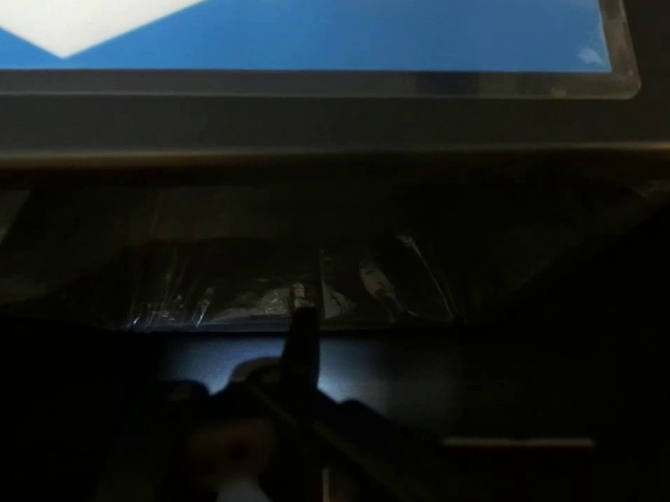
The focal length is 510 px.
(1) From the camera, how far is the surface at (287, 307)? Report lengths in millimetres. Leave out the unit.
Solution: 508
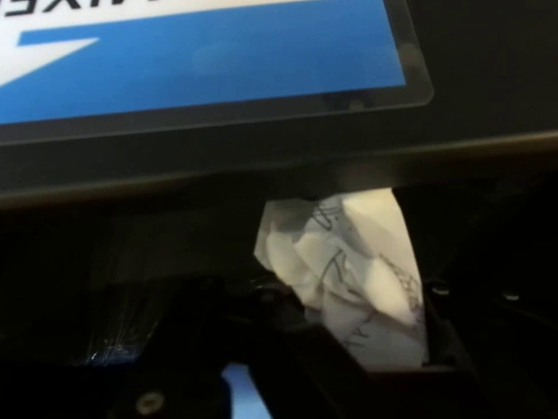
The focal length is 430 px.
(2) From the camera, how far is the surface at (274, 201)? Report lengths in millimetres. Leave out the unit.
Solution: 134
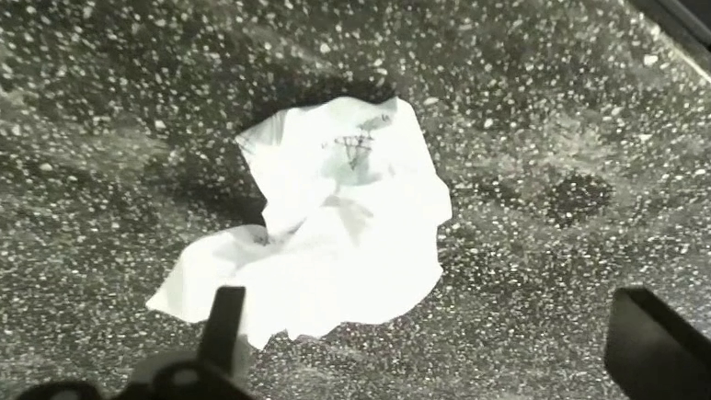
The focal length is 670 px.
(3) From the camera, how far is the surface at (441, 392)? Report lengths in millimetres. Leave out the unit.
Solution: 457
